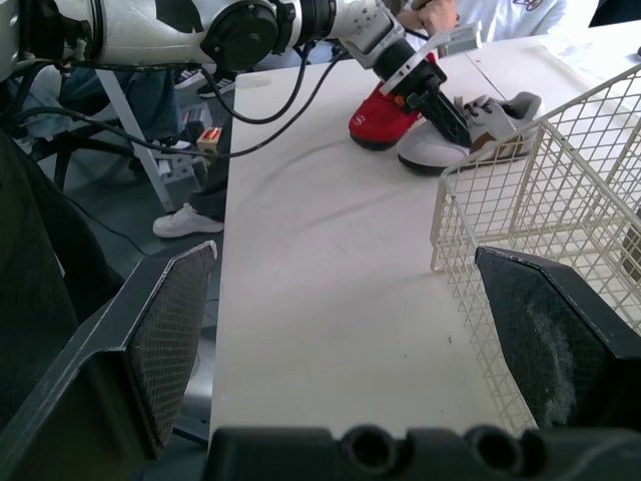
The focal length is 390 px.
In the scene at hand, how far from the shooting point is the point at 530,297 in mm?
77

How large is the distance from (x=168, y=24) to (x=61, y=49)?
8.1cm

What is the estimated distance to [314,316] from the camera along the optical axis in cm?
34.1

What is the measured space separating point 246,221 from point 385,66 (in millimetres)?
231

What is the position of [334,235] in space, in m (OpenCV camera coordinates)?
(0.014, -0.002, 0.403)

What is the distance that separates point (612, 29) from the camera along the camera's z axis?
0.653 metres

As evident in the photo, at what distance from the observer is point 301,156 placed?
497 millimetres

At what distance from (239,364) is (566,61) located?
0.638 metres

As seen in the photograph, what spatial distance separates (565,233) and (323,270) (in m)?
0.229

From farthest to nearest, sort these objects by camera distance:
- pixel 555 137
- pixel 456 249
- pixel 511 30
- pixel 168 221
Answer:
pixel 168 221 > pixel 511 30 > pixel 456 249 > pixel 555 137

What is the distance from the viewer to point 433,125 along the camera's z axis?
1.456 ft

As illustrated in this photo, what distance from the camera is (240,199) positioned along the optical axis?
1.494ft

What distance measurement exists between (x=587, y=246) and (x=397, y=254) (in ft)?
0.566

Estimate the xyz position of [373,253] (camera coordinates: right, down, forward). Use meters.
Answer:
(0.051, 0.015, 0.382)

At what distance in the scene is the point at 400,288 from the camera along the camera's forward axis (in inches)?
13.87

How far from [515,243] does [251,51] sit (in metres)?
0.294

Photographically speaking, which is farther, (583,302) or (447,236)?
(447,236)

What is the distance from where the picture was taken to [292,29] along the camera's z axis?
1.193ft

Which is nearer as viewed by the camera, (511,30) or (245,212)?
(245,212)

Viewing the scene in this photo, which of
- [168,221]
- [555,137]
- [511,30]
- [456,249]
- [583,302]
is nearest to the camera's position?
[583,302]

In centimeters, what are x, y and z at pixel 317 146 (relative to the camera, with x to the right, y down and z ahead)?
(-0.3, -11.7, 50.6)

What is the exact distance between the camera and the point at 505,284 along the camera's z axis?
0.088m

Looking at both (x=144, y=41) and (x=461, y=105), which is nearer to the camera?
(x=144, y=41)
